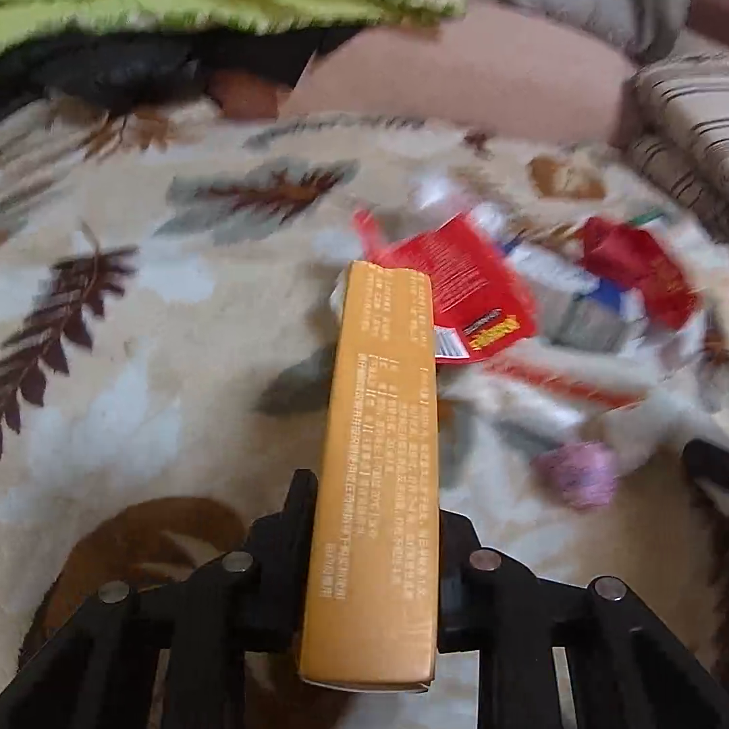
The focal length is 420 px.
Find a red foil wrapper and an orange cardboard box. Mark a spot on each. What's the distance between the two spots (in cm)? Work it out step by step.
Red foil wrapper: pixel (617, 252), depth ≈ 18.9 cm
Orange cardboard box: pixel (373, 566), depth ≈ 6.7 cm
Difference in the image plane ≈ 17.0 cm
Depth difference = 18.9 − 6.7 = 12.2 cm
Straight-line distance = √(difference in the image plane² + depth difference²) = √(17.0² + 12.2²) = 20.9 cm
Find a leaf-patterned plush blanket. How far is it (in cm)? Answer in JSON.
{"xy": [81, 341], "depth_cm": 17.6}
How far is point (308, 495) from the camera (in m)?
0.096
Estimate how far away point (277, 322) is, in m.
0.202
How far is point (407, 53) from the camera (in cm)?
40.6
